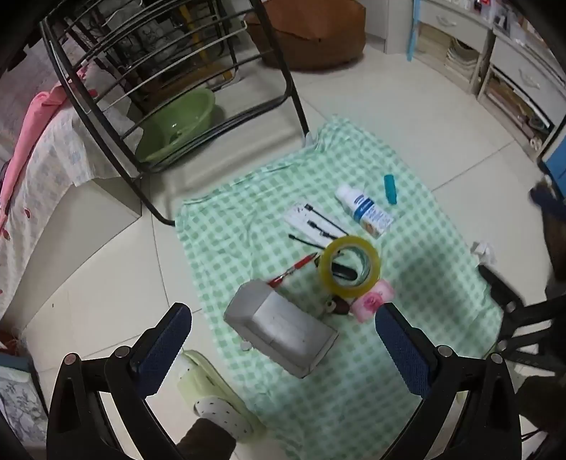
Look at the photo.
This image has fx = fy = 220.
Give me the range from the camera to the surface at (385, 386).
I'd estimate 31.7 centimetres.

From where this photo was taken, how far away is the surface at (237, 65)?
Somewhere near 33.2 centimetres.

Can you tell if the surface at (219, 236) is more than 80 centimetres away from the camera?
No.

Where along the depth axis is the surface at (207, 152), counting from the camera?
That's 63.6 centimetres.

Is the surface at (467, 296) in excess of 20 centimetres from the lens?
Yes.

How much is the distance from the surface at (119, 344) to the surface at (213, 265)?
39.5 centimetres

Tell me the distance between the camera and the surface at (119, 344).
43.3 centimetres from the camera.

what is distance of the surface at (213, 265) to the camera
I'd estimate 47.4 centimetres.

